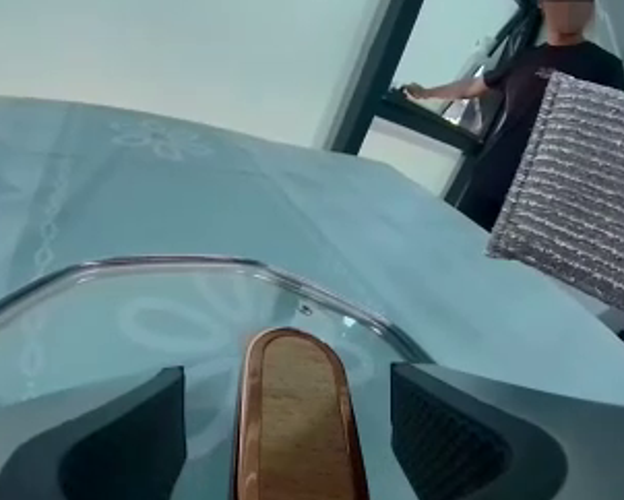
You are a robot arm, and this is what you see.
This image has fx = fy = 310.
Please report the distance between the lens and pixel [69, 50].
(A) 1180 mm
(B) 564 mm
(B)
What's the camera depth reading for pixel [253, 11]?
(A) 155 mm
(B) 335 mm
(C) 726 mm
(C)
Which is further into the scene, pixel [282, 457] or pixel [42, 226]?
(A) pixel [42, 226]
(B) pixel [282, 457]
(A)
